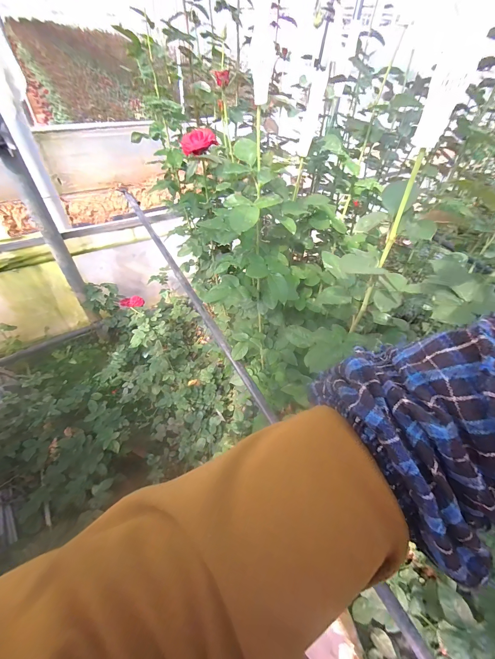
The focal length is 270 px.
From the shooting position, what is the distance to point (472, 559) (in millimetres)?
110

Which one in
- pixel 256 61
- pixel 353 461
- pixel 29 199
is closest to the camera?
pixel 353 461

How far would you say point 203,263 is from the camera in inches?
37.92

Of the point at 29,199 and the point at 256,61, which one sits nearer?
the point at 256,61

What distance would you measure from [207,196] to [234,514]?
75.4 cm

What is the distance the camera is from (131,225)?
48.56 inches

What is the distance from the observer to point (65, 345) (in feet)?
4.215

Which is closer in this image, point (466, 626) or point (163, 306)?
point (466, 626)

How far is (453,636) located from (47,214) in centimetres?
150.7

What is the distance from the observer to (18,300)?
114.4 centimetres

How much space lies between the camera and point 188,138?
1.995 feet

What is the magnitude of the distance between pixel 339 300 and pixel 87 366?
1292 mm

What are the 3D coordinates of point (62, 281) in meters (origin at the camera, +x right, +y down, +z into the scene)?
(-0.819, -0.214, 1.185)

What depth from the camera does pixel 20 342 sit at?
3.839ft

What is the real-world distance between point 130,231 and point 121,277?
0.720 feet

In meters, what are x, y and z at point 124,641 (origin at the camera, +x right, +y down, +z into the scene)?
(-0.038, 0.098, 0.084)

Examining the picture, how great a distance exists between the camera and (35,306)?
1.212m

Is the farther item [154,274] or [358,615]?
[154,274]

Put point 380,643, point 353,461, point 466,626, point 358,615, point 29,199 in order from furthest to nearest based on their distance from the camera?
point 29,199 → point 380,643 → point 358,615 → point 466,626 → point 353,461

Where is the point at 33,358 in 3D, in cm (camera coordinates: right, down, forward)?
(-95.0, 13.0, 119.1)

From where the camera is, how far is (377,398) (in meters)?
0.124

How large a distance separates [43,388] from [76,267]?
1.713 ft

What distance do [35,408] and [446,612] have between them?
114.5cm
